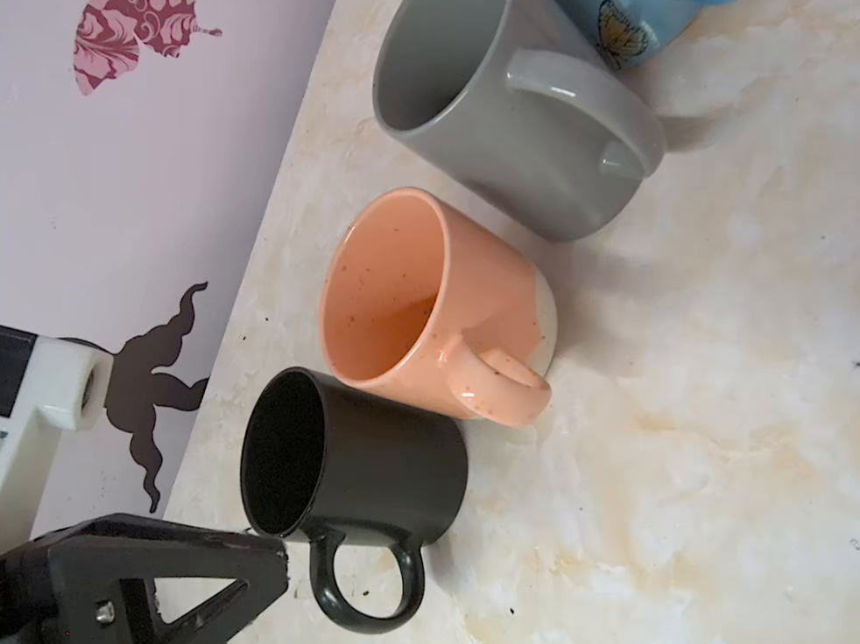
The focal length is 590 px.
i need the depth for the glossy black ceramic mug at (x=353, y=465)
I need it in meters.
0.279
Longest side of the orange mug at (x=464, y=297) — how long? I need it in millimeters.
117
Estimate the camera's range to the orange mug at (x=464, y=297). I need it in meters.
0.242
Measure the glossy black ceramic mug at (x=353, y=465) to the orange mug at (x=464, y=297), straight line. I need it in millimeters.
93
